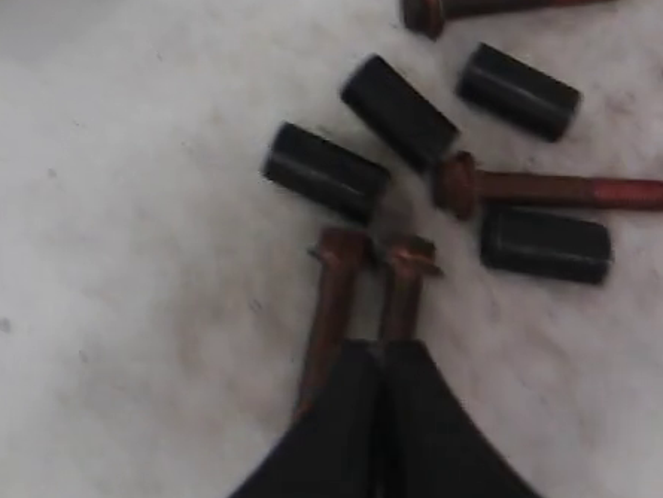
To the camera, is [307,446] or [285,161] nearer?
[307,446]

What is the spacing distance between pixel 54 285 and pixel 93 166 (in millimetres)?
35

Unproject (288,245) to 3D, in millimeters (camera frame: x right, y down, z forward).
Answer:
(-13, -1, 216)

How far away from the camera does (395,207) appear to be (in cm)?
21.9

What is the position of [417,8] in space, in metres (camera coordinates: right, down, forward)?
(0.026, -0.072, 0.216)

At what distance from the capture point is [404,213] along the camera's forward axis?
0.718 ft

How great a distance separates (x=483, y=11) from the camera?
0.221 metres

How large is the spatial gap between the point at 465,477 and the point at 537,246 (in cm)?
13.6

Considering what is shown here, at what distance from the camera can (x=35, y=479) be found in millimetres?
204

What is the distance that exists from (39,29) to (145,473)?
0.131 metres

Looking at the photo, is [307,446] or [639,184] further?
[639,184]

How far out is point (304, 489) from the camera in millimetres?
76

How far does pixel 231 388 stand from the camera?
210mm

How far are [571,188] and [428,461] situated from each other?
150 millimetres

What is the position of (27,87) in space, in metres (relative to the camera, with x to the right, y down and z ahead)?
(-0.089, -0.047, 0.218)

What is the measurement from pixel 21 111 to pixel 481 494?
0.615 feet

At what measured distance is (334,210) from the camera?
0.218 meters

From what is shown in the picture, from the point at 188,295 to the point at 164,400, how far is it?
0.094 feet

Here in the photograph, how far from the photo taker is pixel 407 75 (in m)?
0.225

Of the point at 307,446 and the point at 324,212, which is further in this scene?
the point at 324,212

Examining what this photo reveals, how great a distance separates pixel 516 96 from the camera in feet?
0.694
